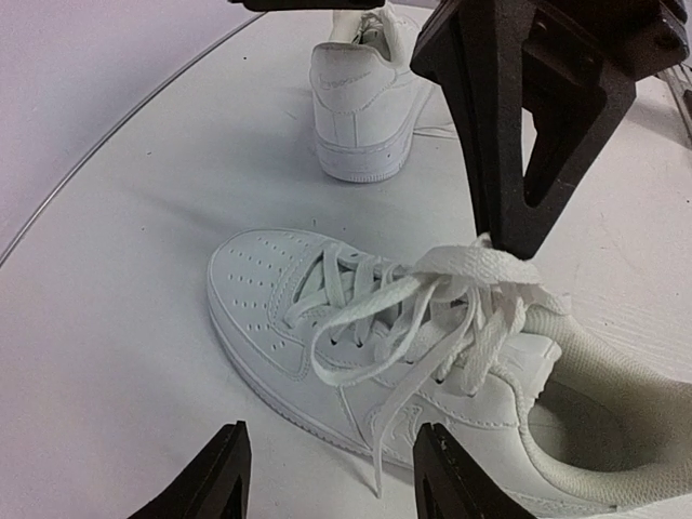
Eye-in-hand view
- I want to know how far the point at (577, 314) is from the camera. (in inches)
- 8.6 inches
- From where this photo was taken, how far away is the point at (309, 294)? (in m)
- 0.176 metres
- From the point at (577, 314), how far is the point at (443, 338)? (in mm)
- 165 millimetres
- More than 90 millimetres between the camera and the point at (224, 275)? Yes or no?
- yes
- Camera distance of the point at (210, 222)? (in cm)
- 30.0 centimetres
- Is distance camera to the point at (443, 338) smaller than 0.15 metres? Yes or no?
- yes
